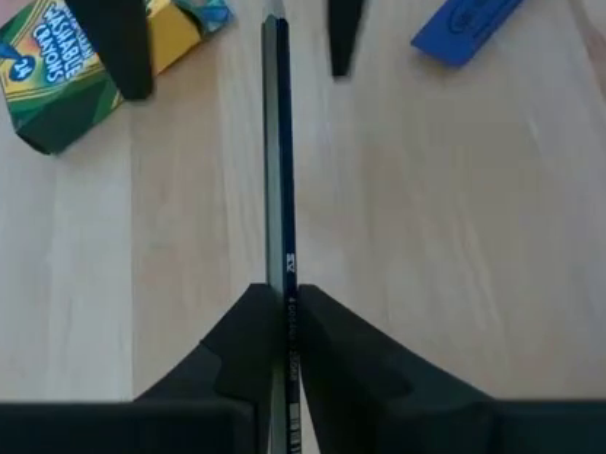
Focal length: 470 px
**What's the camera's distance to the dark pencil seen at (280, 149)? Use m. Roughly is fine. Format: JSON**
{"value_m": 0.11}

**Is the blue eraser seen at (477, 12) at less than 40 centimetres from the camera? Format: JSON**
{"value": true}

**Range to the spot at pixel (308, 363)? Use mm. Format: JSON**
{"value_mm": 93}

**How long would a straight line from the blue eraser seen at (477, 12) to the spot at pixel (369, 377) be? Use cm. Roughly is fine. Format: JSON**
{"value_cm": 16}

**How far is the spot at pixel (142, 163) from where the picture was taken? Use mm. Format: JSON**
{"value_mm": 208}

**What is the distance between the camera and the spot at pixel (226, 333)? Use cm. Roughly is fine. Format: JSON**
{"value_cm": 8}

